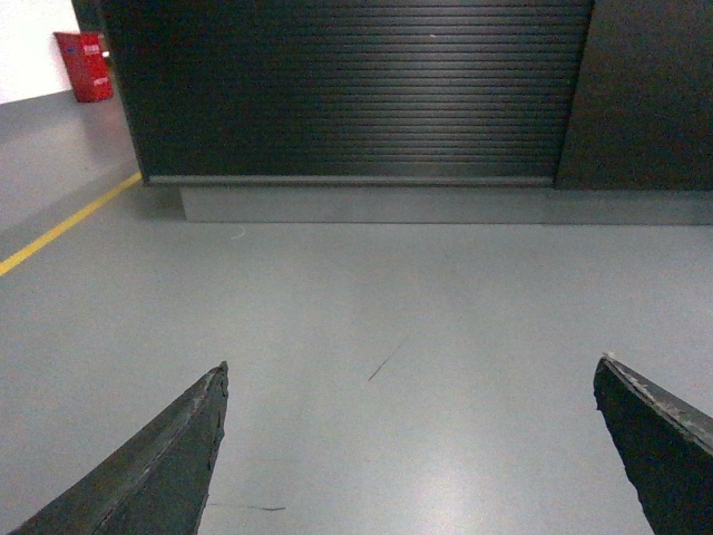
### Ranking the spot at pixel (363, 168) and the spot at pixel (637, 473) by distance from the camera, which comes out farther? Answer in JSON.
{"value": "spot at pixel (363, 168)"}

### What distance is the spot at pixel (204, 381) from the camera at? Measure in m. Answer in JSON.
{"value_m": 0.09}

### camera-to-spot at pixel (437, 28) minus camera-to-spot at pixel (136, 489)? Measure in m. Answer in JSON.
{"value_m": 1.16}

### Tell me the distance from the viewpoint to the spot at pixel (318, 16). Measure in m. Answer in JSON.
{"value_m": 1.21}

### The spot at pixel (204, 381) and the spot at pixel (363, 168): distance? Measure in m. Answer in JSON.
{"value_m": 1.35}

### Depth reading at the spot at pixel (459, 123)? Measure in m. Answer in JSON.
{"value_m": 1.33}

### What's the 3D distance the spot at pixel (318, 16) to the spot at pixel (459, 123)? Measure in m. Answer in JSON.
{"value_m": 0.50}

